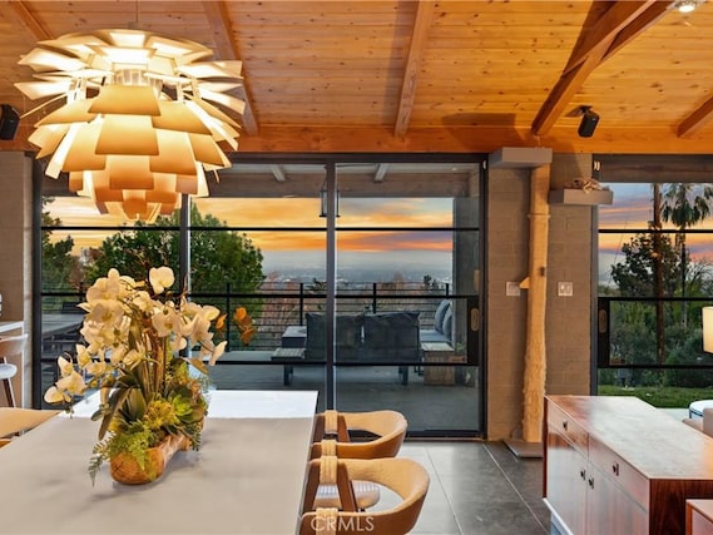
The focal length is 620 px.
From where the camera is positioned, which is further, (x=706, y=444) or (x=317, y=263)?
(x=317, y=263)

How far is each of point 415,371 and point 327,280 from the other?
3.76 ft

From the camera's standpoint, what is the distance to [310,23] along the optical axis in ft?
13.1

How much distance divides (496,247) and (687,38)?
205cm

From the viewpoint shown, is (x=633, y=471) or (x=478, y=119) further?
(x=478, y=119)

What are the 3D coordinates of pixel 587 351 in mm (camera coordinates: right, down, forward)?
(1990, 725, 5376)

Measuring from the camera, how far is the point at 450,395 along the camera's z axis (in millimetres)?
5598

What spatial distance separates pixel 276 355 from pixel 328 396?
23.8 inches

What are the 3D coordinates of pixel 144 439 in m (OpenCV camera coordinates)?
(-0.64, 0.52, 1.85)

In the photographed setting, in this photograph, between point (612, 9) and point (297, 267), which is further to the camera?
point (297, 267)

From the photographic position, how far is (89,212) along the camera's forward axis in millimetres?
5574

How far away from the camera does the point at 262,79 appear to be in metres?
4.59

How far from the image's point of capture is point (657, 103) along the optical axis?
499cm

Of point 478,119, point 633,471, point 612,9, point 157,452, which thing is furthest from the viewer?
point 478,119

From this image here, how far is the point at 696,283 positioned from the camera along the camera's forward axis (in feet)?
18.3

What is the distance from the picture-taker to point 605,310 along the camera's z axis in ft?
18.0

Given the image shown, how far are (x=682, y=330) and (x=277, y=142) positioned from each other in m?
3.95

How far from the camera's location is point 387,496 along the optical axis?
13.2ft

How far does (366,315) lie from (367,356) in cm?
37

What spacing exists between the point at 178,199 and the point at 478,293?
145 inches

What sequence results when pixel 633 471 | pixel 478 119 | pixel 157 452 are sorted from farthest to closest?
pixel 478 119, pixel 633 471, pixel 157 452

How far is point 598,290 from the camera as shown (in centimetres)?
547

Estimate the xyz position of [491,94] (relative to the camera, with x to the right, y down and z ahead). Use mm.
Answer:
(1050, -1343, 4821)
